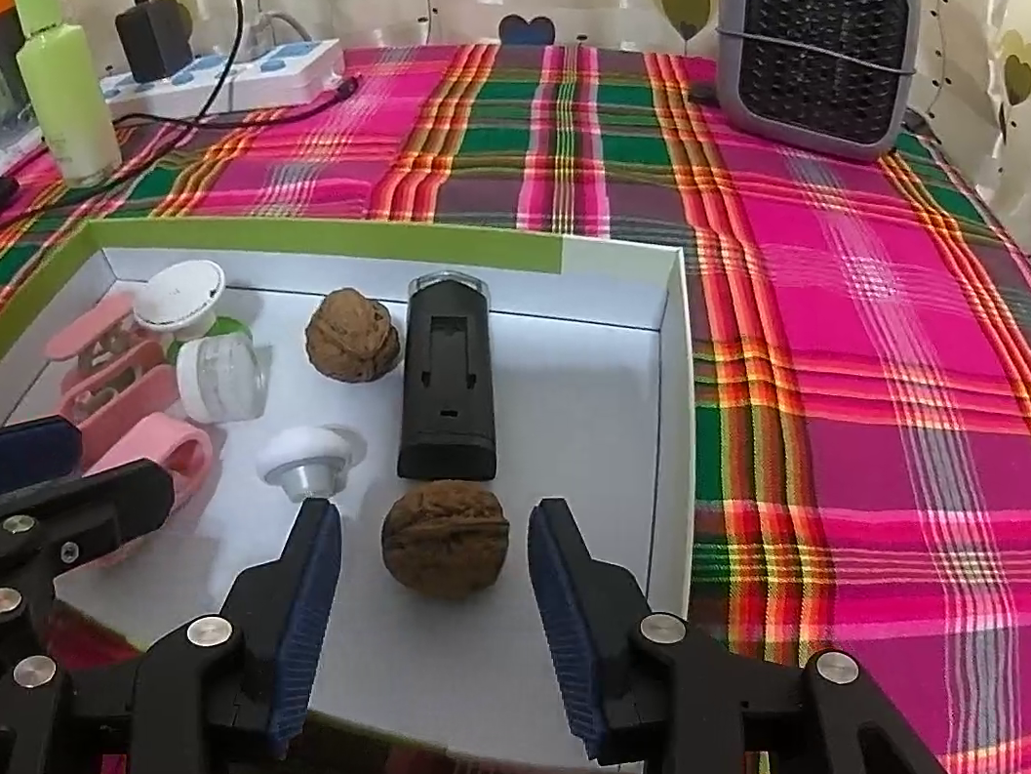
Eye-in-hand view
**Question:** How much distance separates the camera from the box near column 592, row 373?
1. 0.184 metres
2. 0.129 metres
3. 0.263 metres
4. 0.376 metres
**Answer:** 1. 0.184 metres

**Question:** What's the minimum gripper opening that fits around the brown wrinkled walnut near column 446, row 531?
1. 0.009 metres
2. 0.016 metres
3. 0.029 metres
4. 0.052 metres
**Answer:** 3. 0.029 metres

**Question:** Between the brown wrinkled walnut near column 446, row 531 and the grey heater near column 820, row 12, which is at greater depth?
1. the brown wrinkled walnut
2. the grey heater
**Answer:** 2. the grey heater

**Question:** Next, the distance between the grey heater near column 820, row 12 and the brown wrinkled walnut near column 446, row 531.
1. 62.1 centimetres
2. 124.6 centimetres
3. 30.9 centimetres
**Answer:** 3. 30.9 centimetres

